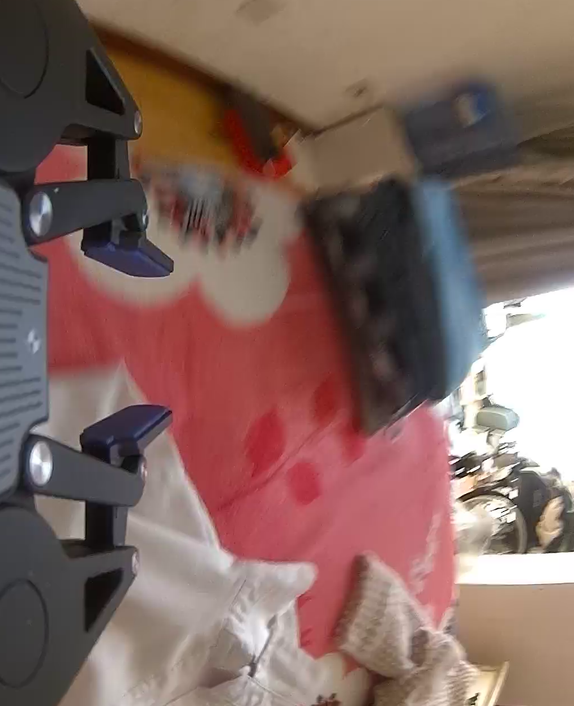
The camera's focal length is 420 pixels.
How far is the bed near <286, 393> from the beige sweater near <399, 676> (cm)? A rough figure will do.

~42 centimeters

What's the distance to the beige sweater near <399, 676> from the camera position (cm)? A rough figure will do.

~42 centimeters

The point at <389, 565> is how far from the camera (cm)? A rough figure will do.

~50 centimeters

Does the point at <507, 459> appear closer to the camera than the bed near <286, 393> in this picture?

no

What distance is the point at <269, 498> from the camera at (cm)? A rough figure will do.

~33 centimeters

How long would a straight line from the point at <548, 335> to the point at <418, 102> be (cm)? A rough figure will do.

~179 centimeters

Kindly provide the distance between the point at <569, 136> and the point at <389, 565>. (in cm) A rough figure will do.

~149 centimeters

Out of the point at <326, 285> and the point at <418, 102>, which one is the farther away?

the point at <418, 102>

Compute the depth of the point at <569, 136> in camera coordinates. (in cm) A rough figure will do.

~111 centimeters

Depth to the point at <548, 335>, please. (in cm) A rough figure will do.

~233 centimeters

